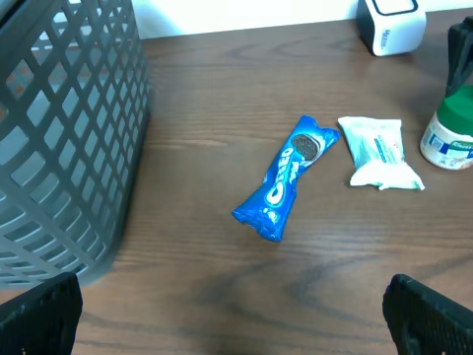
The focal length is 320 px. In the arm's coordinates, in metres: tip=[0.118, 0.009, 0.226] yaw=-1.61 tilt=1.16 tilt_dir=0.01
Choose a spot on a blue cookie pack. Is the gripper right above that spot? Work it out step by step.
Blue cookie pack: pixel (287, 177)
Going straight down, the gripper lands: below the picture
Offset right in the picture ~ 0.048 m
Offset up in the picture ~ 0.210 m
Picture right, in the arm's axes = (cos(yaw), sin(yaw)) = (cos(-1.61), sin(-1.61)) = (-0.039, -0.999)
Picture up, in the arm's axes = (-sin(yaw), cos(yaw)) = (0.999, -0.039)
Move = offset right * picture right + offset up * picture up = 0.048 * (-0.039, -0.999) + 0.210 * (0.999, -0.039) = (0.208, -0.056) m
Target = tip + move = (0.118, 0.009) + (0.208, -0.056) = (0.326, -0.047) m
Length of the move = sqrt(0.208**2 + (-0.056)**2) = 0.215 m
Lined up (within 0.02 m)? 0.215 >= 0.02, so no
